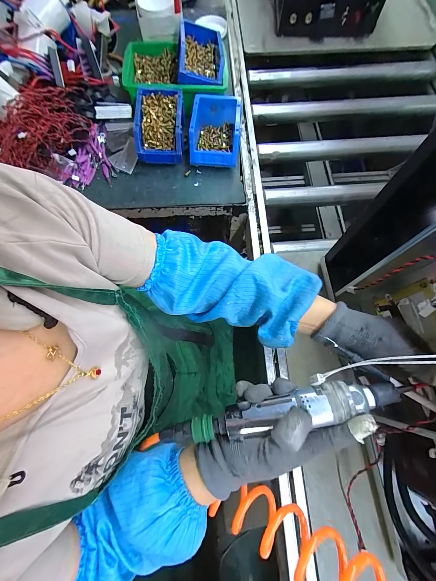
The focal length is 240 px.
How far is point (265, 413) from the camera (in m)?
0.248
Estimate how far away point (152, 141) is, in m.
0.535
